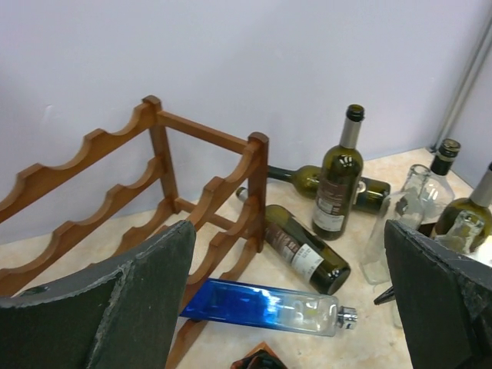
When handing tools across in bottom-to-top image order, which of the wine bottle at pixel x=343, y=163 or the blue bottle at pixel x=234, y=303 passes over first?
the blue bottle
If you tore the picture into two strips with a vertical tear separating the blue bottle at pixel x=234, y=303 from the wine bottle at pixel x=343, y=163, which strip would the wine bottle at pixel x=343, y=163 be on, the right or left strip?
right
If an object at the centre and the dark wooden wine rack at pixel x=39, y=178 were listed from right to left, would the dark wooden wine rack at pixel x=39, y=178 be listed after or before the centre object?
after
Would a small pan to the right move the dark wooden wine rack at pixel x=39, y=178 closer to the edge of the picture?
yes
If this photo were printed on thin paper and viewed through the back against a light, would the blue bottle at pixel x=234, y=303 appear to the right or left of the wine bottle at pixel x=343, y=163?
right
